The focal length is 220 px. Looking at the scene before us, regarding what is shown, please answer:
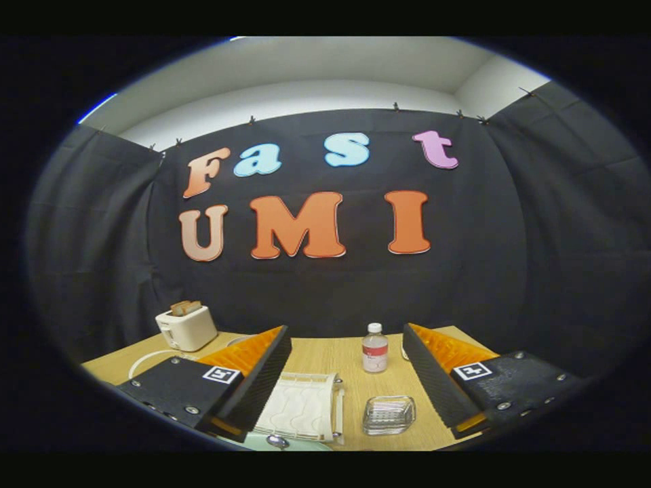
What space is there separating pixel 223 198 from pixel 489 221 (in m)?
1.054

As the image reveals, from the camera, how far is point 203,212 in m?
0.828

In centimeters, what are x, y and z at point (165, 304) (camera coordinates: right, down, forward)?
(-75.4, 31.1, 80.7)

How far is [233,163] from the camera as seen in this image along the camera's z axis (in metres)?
0.822

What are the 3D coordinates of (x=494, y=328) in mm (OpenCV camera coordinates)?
(673, 385, 640)

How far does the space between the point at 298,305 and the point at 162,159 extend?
3.719 ft

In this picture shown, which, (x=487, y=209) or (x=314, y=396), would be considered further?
(x=487, y=209)

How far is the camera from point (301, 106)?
878 mm

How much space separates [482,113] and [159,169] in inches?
67.72

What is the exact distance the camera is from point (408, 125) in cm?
75.6

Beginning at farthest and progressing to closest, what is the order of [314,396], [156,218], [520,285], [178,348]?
[156,218] > [520,285] > [178,348] > [314,396]

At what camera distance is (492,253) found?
26.41 inches

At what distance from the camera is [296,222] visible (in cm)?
76.7

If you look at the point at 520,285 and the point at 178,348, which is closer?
the point at 178,348

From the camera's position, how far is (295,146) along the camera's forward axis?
797 millimetres

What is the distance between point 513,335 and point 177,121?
7.384 ft

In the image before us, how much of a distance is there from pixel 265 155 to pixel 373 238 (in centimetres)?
56.7

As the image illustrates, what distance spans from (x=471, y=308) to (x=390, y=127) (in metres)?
0.874

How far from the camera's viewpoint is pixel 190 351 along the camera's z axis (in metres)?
0.524

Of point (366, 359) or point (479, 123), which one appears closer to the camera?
point (366, 359)

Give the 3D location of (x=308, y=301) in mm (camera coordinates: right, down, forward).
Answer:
(-60, 230, 755)

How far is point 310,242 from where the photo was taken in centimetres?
75.7

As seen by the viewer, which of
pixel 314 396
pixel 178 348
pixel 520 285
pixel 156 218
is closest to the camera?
pixel 314 396
